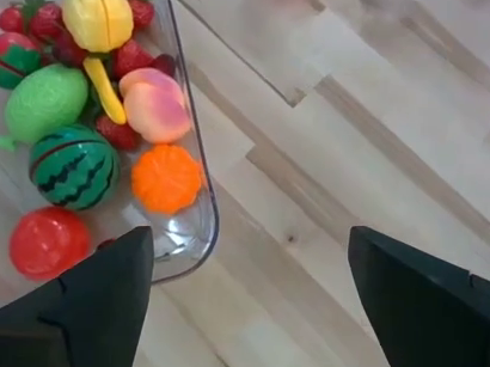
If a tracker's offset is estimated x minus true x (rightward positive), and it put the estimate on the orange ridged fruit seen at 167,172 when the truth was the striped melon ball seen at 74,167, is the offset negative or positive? positive
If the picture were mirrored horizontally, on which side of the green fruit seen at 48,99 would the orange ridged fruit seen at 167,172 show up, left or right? left
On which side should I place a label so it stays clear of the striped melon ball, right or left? right
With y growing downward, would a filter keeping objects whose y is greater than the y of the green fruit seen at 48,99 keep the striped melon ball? yes
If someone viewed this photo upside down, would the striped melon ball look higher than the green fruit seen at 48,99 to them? yes
